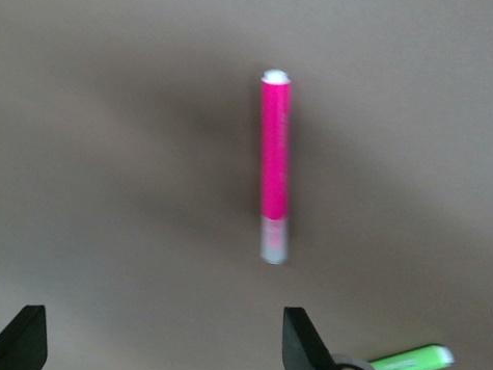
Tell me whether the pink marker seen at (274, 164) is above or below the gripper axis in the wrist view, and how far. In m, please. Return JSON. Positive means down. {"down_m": -0.053}
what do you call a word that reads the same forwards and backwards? a palindrome
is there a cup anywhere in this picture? no, there's no cup in view.
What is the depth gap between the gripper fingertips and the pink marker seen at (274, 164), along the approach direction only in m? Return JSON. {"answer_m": 0.097}
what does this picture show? it shows a pink marker and part of a green marker-like object on a plain surface, with the dark tips of a gripper at the bottom.
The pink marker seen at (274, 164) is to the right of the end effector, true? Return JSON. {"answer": true}
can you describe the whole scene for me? a bright pink marker with a pale, whitish end lies on a plain grey-brown surface. part of a bright green marker-like object shows at the bottom right, and dark gripper fingers poke in along the bottom edge. soft shadows fall across the surface.
